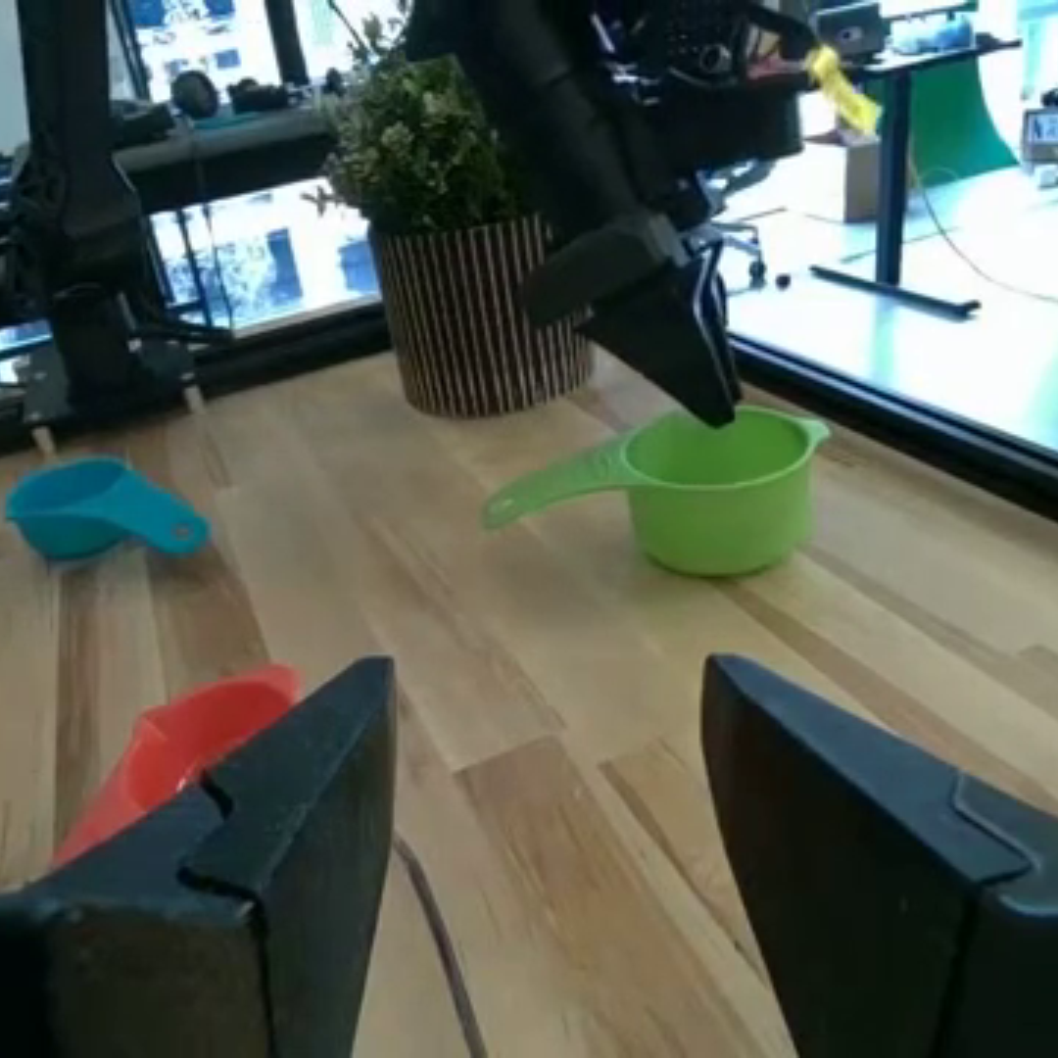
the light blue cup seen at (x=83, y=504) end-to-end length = 9.8 centimeters
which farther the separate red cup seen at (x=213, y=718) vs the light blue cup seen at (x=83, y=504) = The light blue cup
